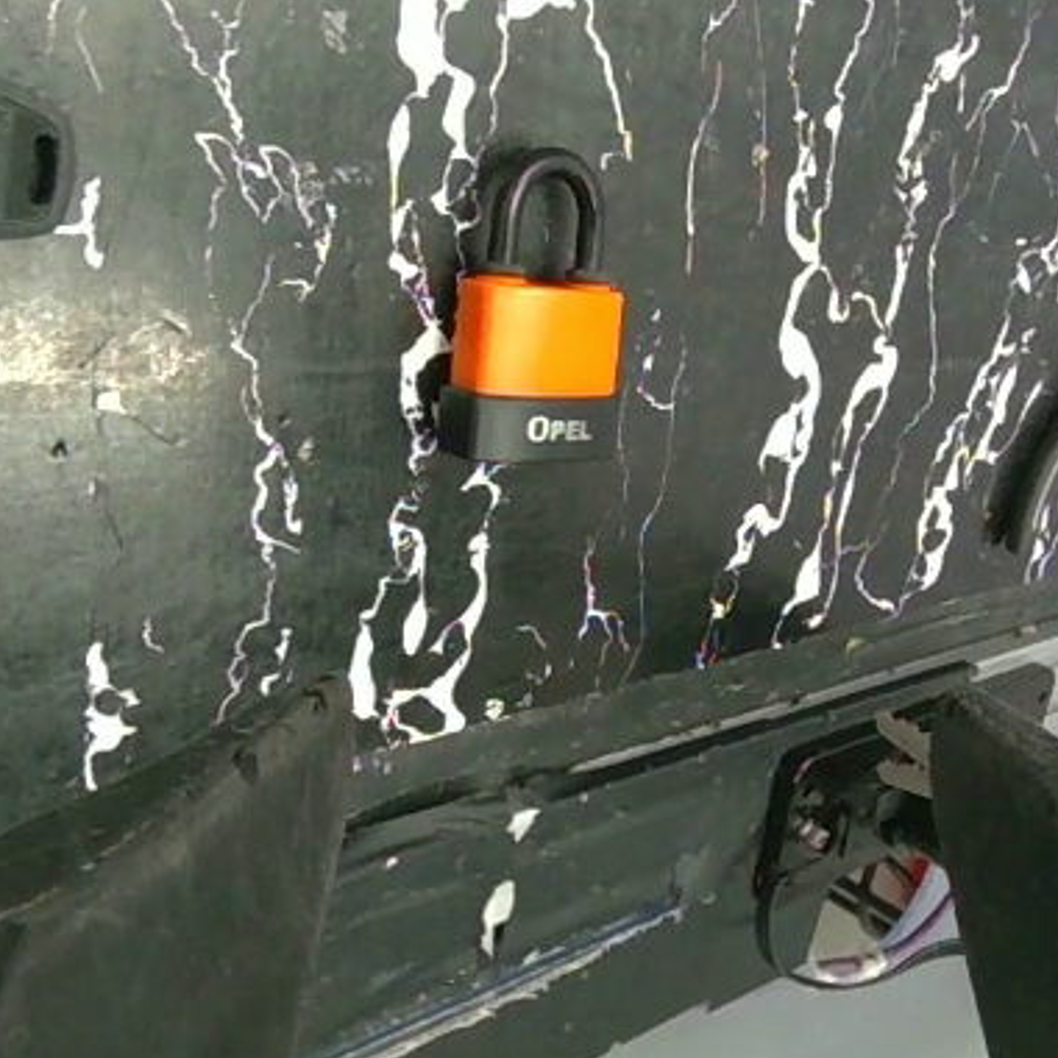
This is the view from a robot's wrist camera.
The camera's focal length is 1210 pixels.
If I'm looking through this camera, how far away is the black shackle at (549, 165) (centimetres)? 27.4 cm
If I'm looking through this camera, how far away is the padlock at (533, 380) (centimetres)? 27.9 cm
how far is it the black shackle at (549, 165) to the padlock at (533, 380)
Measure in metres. 0.049 m
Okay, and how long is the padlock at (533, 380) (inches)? 2.8 in
